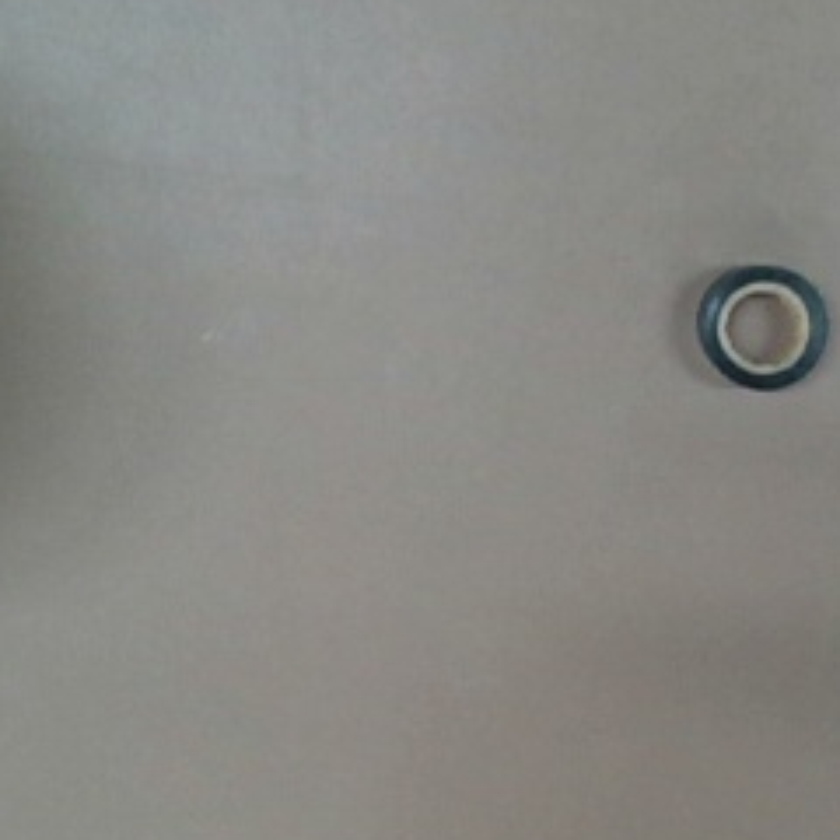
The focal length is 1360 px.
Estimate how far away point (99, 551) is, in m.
0.606
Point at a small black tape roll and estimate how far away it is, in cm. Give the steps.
Pixel: (761, 369)
Endpoints: (698, 329), (827, 329)
Apparent size = 827 - 698 = 129 px
Real size ≈ 5.5 cm
Depth = focal length × real size / apparent size = 1360 × 5.5 / 129 = 58.0 cm
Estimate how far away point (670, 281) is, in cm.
58.2
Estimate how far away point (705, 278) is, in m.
0.582
